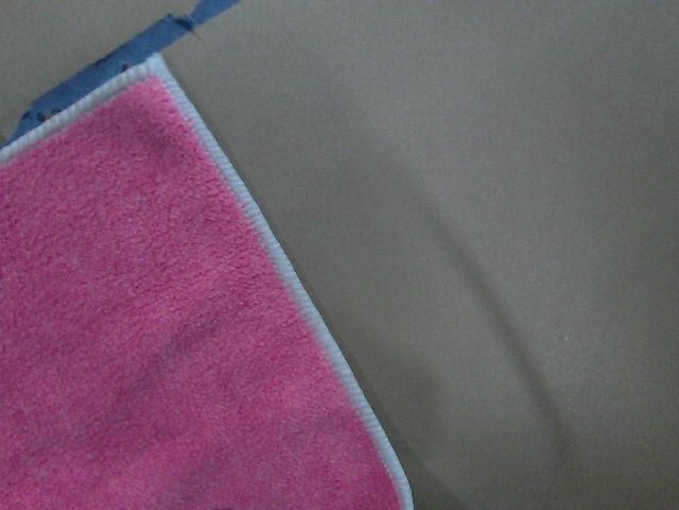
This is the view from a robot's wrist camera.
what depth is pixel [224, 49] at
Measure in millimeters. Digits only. 193
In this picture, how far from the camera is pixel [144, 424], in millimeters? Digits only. 195
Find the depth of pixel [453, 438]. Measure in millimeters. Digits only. 197
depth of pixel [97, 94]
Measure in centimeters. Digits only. 19.1
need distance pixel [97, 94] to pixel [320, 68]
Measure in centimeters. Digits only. 8.8
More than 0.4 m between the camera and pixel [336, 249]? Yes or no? No.
